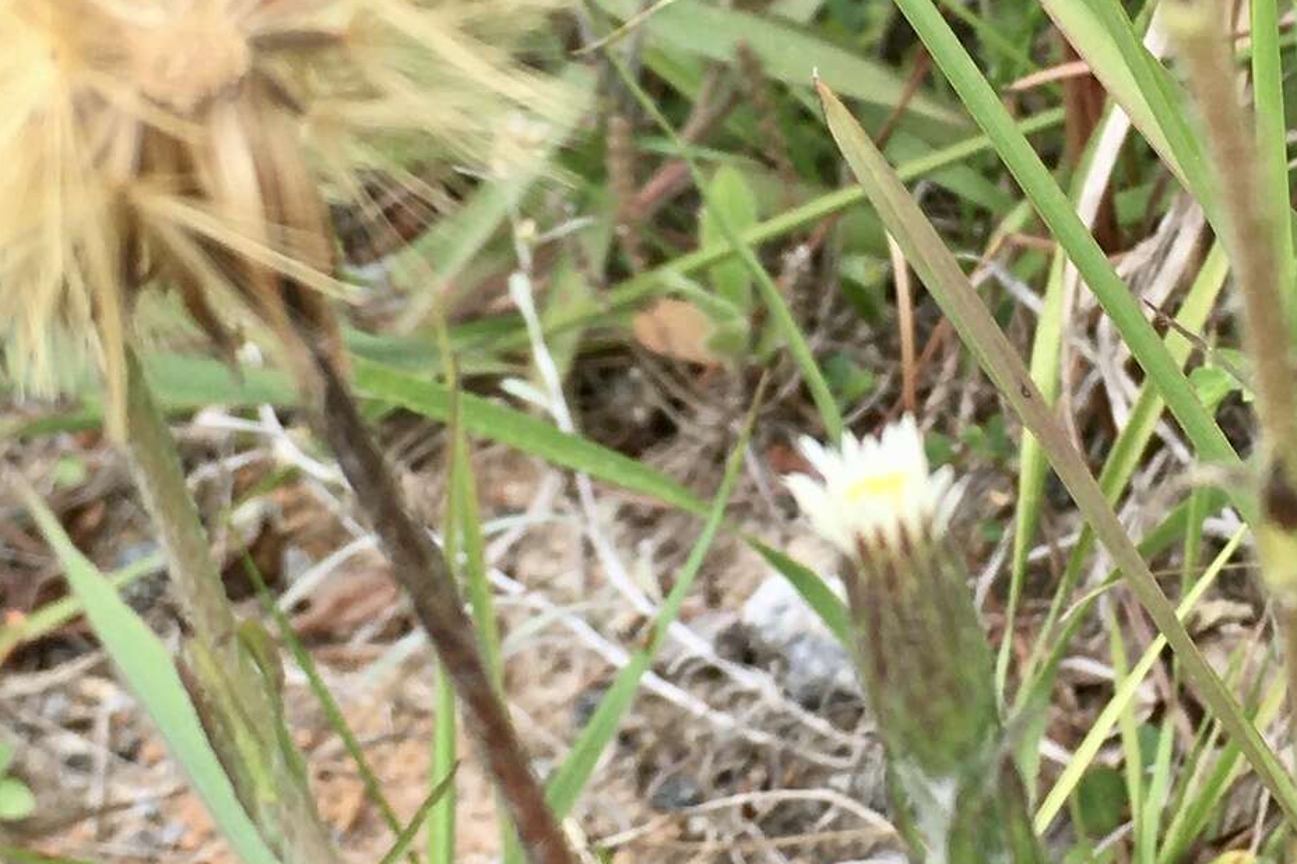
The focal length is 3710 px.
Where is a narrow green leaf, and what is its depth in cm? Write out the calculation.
Position in the image: (1047, 431)
Endpoints: (823, 87), (1293, 814)
Span in pixels = √((1293 - 823)² + (814 - 87)²) = 866 px
Physical span ≈ 5.7 cm
Distance from the camera = focal length × physical span / span in pixels = 3710 × 5.7 / 866 = 24.4 cm
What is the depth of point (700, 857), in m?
0.337
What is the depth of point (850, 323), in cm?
39.4
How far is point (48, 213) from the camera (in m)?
0.176
